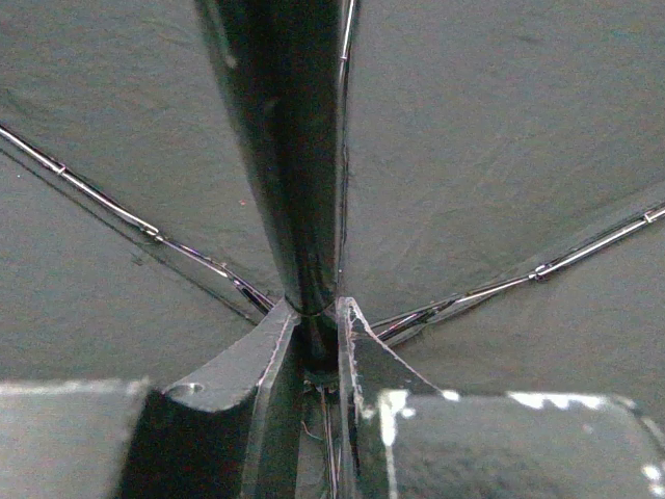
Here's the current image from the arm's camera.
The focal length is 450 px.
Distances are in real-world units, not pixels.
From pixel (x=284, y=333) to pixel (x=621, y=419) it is 8 centimeters.
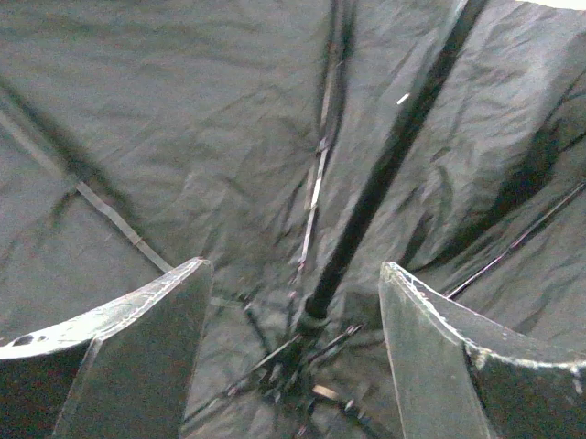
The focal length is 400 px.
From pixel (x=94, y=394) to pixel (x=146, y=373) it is 2 centimeters.
